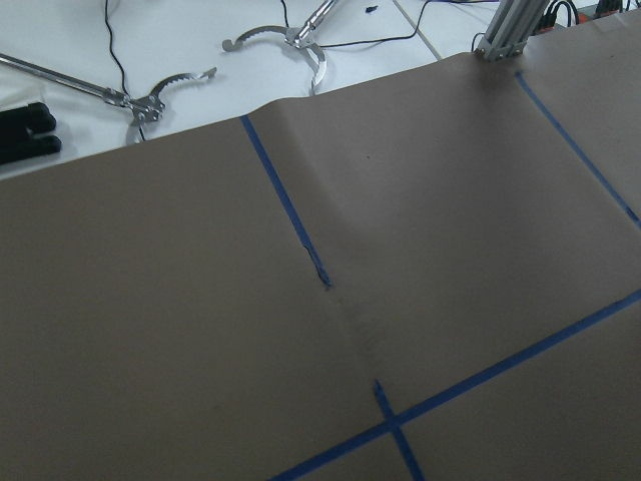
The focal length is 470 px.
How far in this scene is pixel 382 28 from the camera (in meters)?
0.836

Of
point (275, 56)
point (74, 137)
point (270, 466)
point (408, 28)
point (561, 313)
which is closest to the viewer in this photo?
point (270, 466)

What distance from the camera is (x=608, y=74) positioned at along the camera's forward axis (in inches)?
27.56

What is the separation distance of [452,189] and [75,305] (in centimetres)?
43.0

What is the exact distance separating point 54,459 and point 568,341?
503 mm

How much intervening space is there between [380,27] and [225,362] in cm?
66.8

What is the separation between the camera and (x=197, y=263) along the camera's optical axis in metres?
0.481

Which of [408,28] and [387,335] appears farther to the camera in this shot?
[408,28]

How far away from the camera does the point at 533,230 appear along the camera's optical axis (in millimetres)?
553

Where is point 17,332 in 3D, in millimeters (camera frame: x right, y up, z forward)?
(-280, -82, 429)

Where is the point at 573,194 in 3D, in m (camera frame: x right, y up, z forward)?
(0.317, 0.061, 0.585)

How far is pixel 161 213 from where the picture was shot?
50.2 centimetres

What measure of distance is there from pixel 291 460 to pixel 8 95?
0.634 m

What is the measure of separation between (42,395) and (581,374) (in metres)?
0.518

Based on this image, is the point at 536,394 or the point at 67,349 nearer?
the point at 67,349

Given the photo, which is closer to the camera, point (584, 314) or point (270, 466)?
point (270, 466)

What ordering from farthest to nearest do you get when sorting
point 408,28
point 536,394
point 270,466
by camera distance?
point 408,28 → point 536,394 → point 270,466

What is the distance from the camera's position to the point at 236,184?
1.739ft

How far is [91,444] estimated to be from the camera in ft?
1.297

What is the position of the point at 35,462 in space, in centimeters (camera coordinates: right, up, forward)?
(-23.7, -18.2, 38.4)

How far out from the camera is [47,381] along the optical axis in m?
0.413

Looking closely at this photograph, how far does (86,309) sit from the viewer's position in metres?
0.446

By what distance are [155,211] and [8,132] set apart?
266 mm
